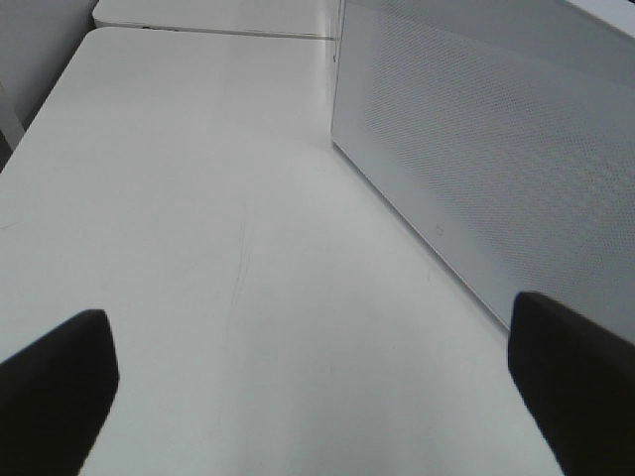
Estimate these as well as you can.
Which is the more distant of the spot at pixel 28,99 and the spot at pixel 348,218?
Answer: spot at pixel 28,99
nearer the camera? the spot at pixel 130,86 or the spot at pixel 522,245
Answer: spot at pixel 522,245
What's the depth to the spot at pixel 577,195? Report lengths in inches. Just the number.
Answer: 11.5
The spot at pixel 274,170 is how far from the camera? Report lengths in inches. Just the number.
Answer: 20.2
